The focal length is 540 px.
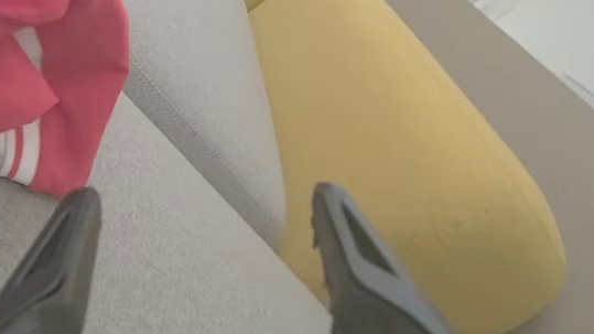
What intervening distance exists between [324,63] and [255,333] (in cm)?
89.1

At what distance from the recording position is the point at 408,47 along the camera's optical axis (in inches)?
45.65

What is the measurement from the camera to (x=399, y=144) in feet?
3.019

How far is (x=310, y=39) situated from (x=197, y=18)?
1.791 feet

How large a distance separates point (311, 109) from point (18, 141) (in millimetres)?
898

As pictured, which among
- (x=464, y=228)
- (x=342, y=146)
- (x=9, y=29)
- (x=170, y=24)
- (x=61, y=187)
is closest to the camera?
(x=9, y=29)

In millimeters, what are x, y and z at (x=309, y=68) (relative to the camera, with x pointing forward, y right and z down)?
(1240, 25, -222)

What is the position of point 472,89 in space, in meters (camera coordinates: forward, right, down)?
(1.426, 0.429, -0.193)

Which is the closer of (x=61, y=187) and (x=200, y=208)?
(x=61, y=187)

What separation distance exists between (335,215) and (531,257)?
2.698ft

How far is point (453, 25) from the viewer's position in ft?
5.430

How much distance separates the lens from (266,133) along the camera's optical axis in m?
0.941

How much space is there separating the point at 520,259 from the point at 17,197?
0.747 metres

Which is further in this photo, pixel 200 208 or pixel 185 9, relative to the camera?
pixel 185 9

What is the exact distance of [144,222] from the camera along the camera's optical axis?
0.350m

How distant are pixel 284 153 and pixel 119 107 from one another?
25.13 inches

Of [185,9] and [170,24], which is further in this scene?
[185,9]

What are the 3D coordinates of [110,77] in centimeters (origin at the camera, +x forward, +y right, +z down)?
(24.9, -8.9, -4.3)

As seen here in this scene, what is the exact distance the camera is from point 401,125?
95.4cm

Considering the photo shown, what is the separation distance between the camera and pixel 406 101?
998 millimetres

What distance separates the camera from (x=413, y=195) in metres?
0.831

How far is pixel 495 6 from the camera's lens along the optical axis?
6.603 ft

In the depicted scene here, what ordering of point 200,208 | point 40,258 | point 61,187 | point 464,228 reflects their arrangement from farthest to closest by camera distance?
point 464,228, point 200,208, point 61,187, point 40,258
